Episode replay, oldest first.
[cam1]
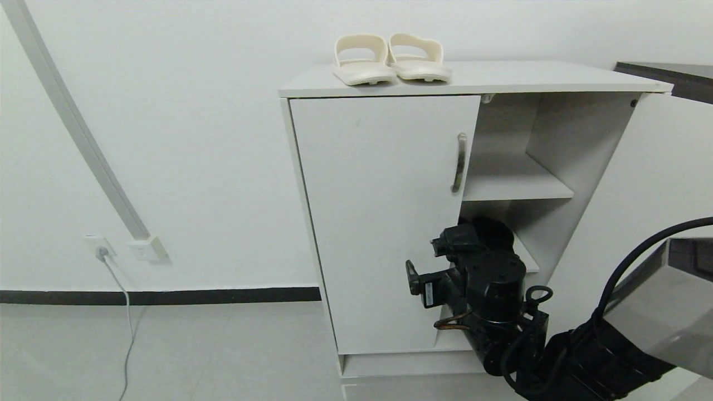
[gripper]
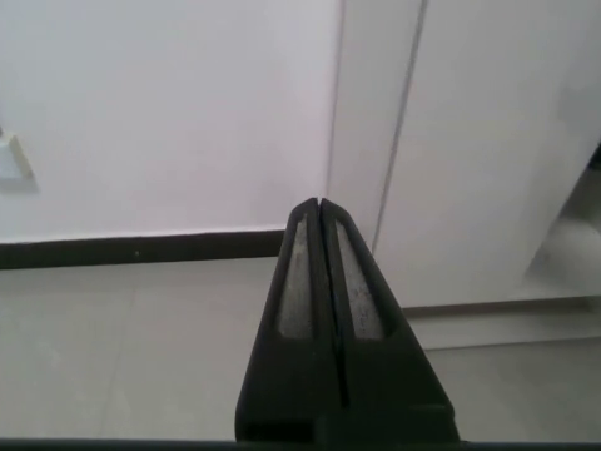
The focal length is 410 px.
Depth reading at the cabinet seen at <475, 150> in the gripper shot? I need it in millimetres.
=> 400
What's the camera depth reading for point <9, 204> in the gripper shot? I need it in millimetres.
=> 600
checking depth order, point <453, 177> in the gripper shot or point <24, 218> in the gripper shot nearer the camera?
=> point <453, 177> in the gripper shot
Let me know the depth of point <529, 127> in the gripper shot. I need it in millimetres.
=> 393
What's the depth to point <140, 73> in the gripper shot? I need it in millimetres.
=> 521
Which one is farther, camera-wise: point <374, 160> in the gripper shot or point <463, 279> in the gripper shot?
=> point <463, 279> in the gripper shot
